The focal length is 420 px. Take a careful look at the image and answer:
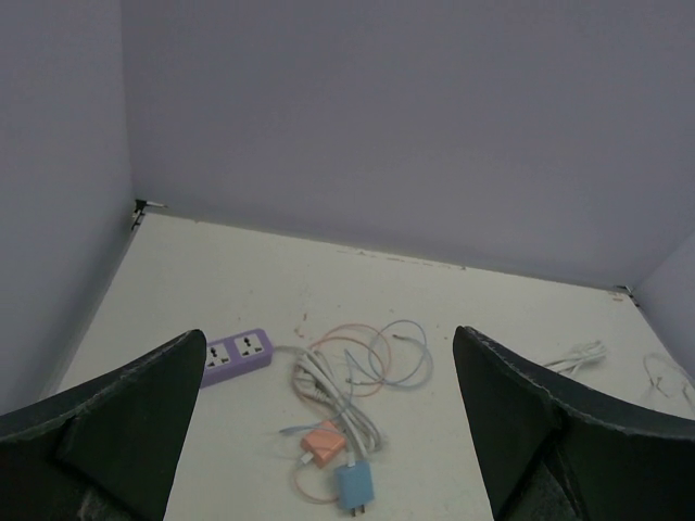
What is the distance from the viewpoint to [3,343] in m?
0.46

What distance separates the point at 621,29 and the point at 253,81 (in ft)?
1.89

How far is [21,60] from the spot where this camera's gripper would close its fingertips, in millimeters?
467

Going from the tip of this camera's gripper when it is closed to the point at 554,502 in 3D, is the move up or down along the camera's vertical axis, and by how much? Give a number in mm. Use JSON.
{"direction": "down", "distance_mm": 20}

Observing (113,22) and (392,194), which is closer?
(113,22)

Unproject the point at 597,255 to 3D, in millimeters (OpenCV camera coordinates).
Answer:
(570, -20, 985)

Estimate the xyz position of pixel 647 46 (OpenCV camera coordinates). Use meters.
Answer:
(0.461, -0.343, 0.658)

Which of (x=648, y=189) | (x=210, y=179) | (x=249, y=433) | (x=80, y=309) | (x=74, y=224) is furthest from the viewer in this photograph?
(x=648, y=189)

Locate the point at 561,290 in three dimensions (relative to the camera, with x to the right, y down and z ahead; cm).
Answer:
(47.1, 6.0, 95.6)

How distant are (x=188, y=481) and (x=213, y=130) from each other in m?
0.54

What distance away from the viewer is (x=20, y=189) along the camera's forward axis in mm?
444

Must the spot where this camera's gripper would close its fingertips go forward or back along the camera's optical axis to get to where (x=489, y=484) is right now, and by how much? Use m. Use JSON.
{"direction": "back", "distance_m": 0.034}

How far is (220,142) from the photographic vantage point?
74.5 cm

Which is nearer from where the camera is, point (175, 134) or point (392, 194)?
point (175, 134)

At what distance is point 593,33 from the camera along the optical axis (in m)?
0.64

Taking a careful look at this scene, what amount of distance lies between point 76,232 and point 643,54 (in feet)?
2.98

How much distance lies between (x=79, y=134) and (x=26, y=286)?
20.9 cm

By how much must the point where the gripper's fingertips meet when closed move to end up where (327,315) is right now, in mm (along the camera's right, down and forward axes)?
(-39, 63, 580)

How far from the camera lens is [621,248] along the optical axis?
972 mm

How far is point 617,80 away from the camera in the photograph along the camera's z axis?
27.44 inches

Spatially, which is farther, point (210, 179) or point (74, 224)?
point (210, 179)

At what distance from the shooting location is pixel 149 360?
108 millimetres

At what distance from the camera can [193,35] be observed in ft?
2.04

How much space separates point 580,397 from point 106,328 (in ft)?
2.16

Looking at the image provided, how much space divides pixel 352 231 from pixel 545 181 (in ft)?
1.31

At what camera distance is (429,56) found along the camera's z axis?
2.159 feet

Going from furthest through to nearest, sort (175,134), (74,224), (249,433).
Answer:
(175,134) > (74,224) > (249,433)
